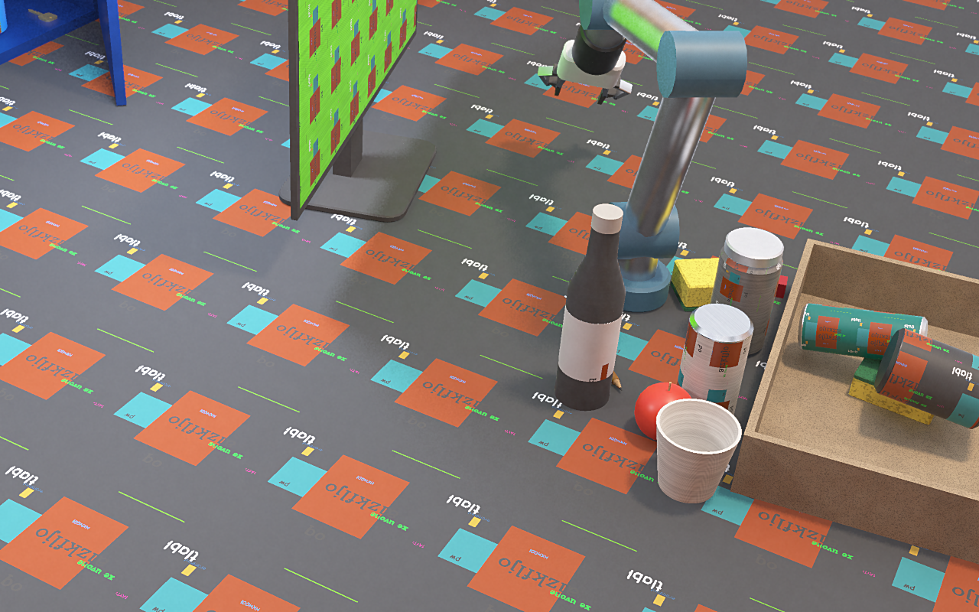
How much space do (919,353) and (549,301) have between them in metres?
0.435

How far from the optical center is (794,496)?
1.321 metres

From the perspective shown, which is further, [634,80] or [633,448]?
[634,80]

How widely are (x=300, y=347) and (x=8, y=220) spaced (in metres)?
0.448

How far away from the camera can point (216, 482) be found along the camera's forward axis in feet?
4.272

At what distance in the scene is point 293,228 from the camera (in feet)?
5.546

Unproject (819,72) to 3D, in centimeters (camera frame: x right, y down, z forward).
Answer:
(54.3, -38.5, 220.2)

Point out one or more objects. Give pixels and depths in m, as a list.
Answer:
- bottle [593,317]: 1.364 m
- can [853,330]: 1.470 m

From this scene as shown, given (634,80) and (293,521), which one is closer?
(293,521)

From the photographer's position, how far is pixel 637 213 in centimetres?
151.7

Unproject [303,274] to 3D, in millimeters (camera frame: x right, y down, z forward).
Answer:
(-224, -38, 1608)

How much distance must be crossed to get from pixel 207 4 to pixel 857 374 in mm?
1306

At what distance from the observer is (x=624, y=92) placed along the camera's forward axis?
180.7 cm

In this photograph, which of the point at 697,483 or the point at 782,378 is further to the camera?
the point at 782,378

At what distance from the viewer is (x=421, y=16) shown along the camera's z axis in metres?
2.270

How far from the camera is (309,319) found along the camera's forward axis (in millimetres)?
1533

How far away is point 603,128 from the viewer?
1980mm

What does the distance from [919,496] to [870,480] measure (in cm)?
4.8
